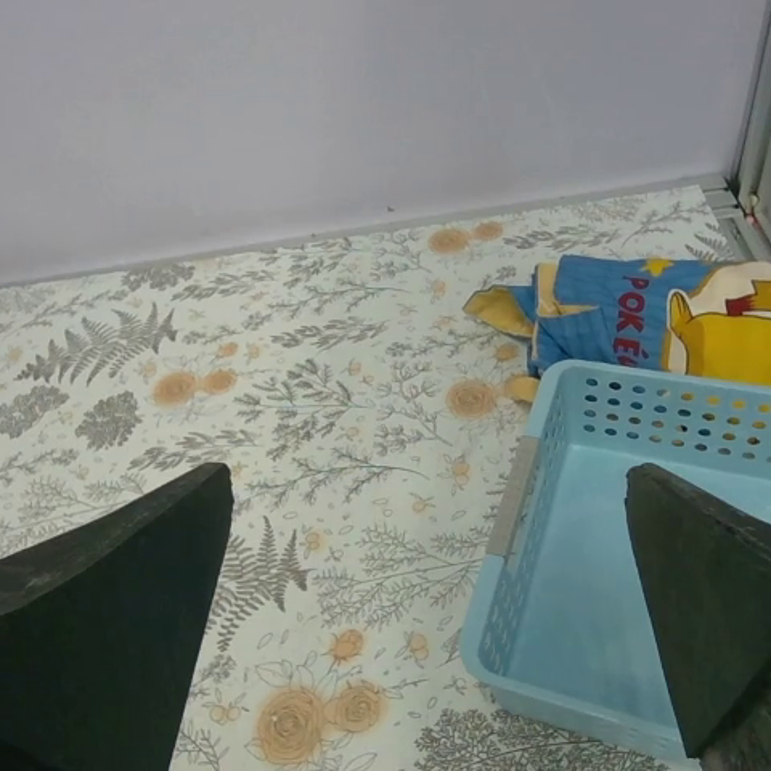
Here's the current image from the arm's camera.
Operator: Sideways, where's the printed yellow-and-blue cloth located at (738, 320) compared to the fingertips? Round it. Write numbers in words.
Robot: Right: nine inches
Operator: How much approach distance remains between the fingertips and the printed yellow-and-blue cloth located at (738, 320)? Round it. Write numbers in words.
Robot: Eleven inches
